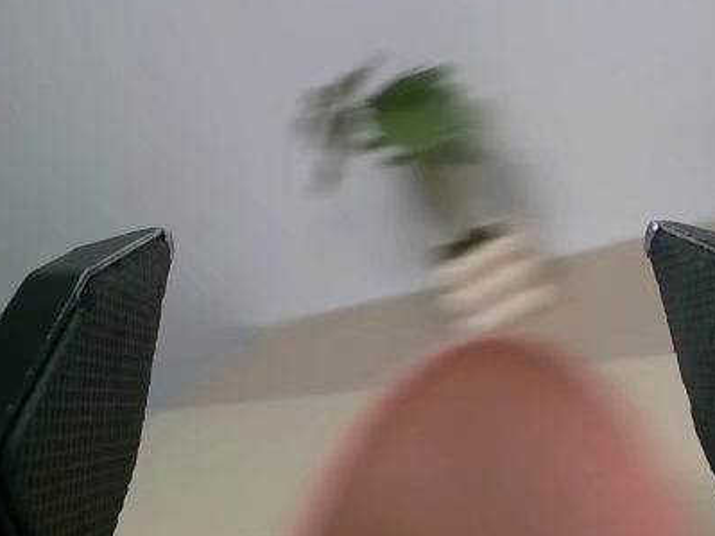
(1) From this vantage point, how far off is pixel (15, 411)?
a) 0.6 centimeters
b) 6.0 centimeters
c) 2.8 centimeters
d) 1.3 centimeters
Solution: b
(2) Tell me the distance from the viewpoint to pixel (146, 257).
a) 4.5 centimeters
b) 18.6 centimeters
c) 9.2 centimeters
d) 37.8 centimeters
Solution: c
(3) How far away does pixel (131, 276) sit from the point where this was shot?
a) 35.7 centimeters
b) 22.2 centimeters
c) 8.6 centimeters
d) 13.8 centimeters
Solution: c
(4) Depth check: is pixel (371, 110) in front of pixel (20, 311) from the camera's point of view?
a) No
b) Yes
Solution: a
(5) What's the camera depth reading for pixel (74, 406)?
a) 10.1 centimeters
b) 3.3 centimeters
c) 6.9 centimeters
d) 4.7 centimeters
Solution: c
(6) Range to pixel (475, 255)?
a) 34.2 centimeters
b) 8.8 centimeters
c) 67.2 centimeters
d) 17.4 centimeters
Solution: c
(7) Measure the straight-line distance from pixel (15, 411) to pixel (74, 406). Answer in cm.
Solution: 0.9 centimeters
